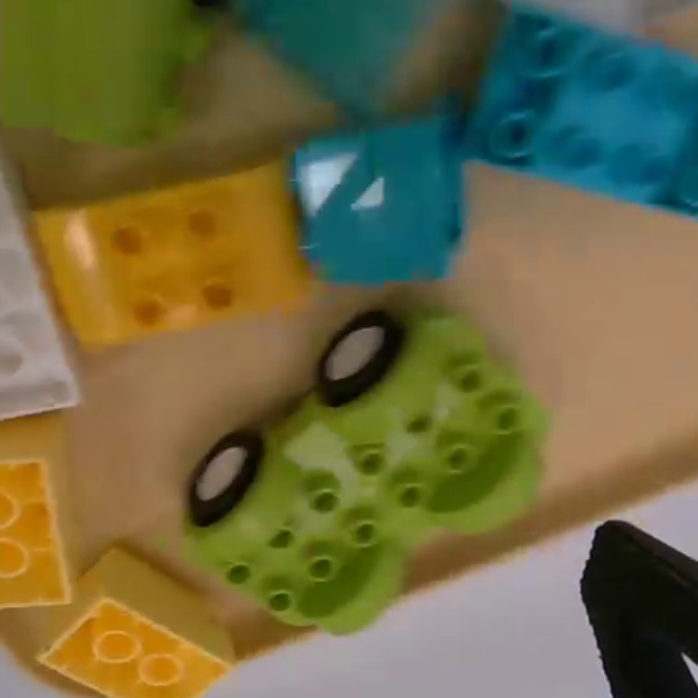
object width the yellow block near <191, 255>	32 millimetres.
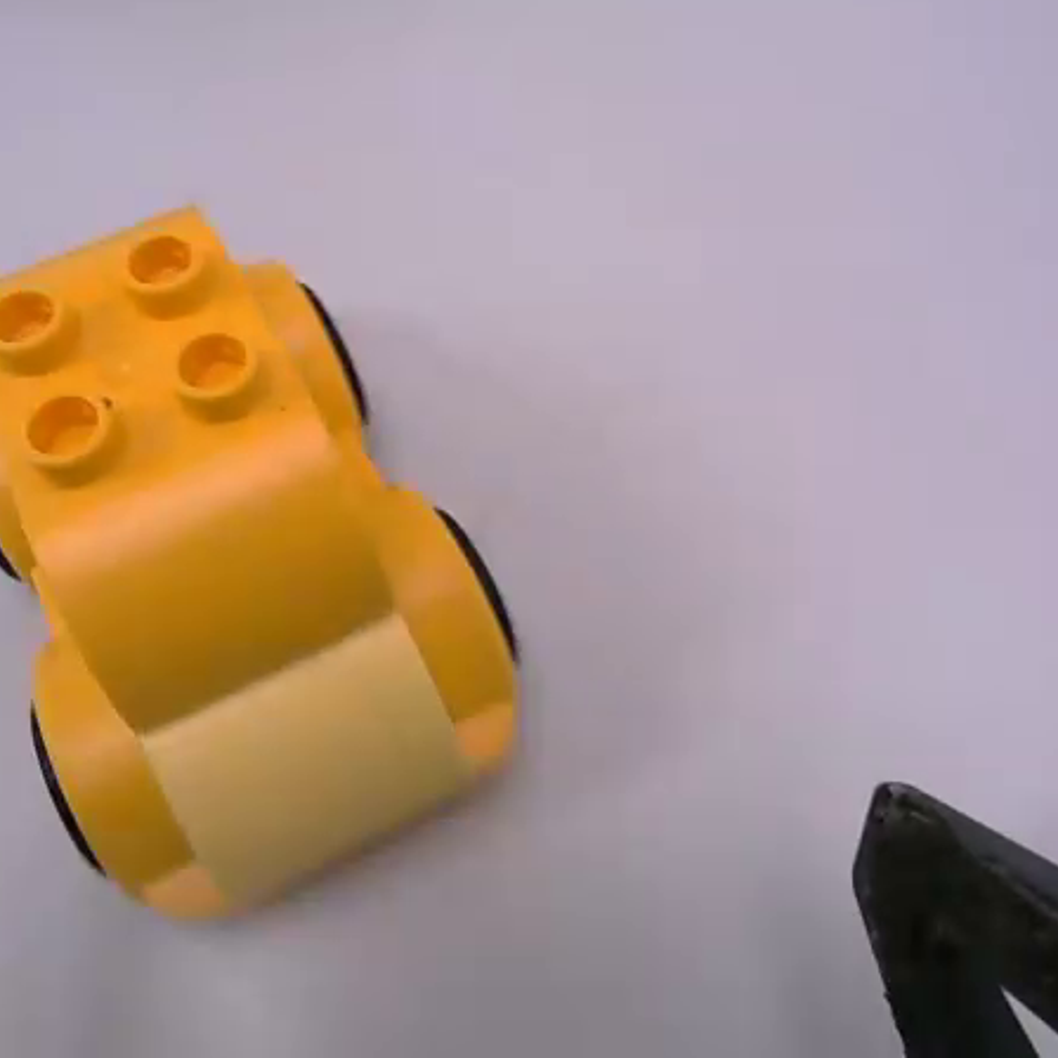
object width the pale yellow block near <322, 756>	32 millimetres.
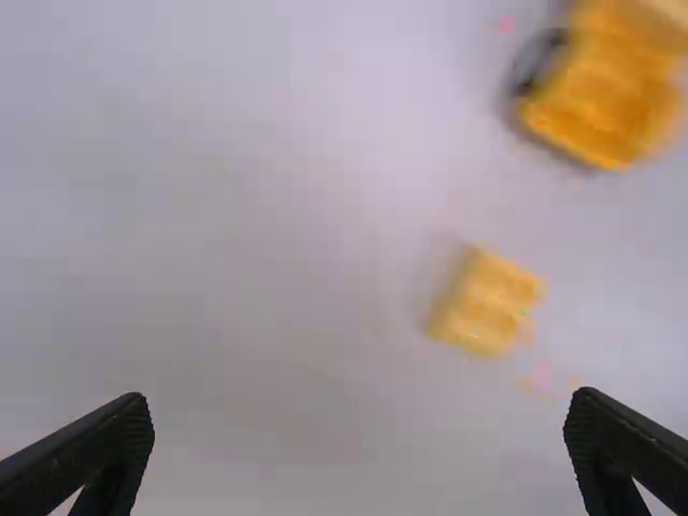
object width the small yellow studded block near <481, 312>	38 millimetres.
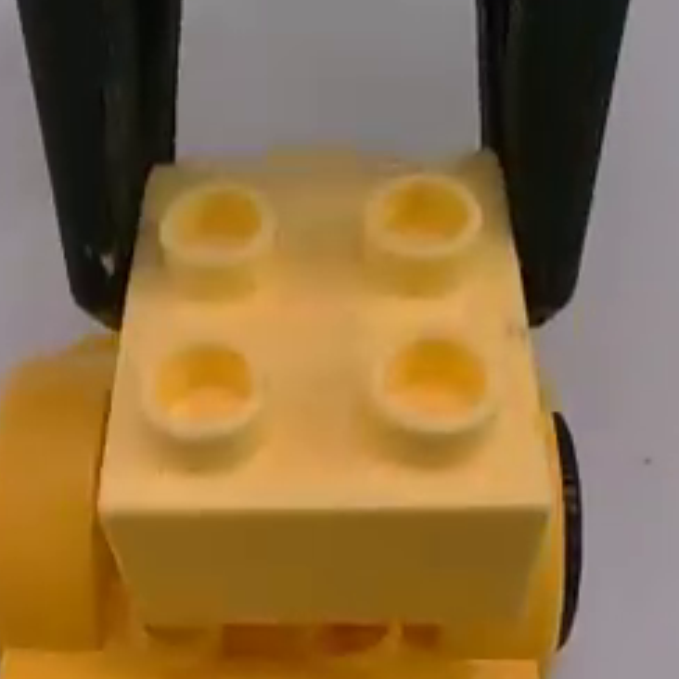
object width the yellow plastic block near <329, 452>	32 millimetres.
